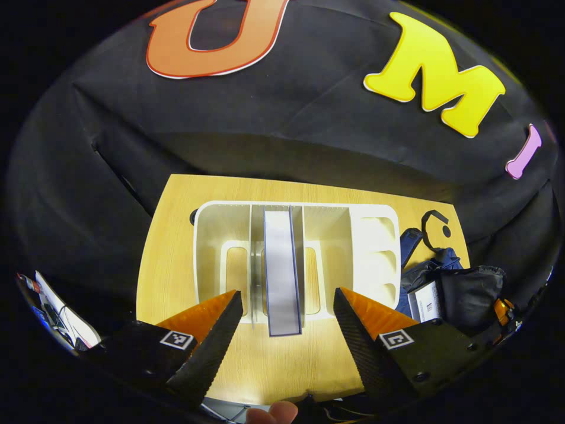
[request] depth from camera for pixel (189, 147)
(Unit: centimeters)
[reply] 42.2 centimeters
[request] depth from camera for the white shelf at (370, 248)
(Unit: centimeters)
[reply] 27.4 centimeters
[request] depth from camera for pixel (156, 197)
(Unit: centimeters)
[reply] 66.9 centimeters
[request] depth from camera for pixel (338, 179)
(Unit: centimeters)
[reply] 50.5 centimeters
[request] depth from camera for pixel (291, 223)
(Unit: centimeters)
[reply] 20.4 centimeters
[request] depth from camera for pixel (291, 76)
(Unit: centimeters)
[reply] 24.7 centimeters
